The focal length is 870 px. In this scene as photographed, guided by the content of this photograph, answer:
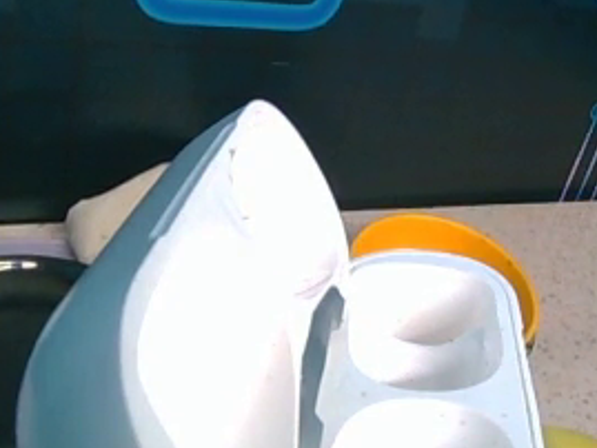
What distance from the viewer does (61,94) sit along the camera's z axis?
52.4 centimetres

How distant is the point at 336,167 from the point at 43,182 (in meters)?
0.201

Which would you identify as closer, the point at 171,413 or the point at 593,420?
the point at 171,413

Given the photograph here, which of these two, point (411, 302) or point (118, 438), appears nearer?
point (118, 438)

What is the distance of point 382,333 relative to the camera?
9.2cm

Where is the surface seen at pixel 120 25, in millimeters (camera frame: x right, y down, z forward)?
(-102, -116, 510)

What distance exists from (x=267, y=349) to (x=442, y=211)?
24.07 inches

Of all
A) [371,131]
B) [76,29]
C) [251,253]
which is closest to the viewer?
[251,253]

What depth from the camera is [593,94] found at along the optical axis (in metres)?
0.679

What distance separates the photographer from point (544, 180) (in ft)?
2.369

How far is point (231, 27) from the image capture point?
1.751 ft

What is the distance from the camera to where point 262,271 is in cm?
7.9

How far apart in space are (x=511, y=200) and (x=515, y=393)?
0.668 meters

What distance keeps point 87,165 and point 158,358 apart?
1.698 feet

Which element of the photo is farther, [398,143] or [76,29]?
[398,143]

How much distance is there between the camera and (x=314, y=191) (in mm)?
93

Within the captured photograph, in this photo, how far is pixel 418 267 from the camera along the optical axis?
9.5 cm

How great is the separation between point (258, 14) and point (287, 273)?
1.543 ft

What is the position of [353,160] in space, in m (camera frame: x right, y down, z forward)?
(0.042, -0.047, 0.634)

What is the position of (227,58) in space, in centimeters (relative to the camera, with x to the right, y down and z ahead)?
(-4.4, -10.4, 54.6)

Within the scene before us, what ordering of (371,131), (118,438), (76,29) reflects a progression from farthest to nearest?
1. (371,131)
2. (76,29)
3. (118,438)

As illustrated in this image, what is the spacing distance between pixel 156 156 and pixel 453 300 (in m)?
0.494

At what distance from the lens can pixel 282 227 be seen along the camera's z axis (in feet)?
0.284
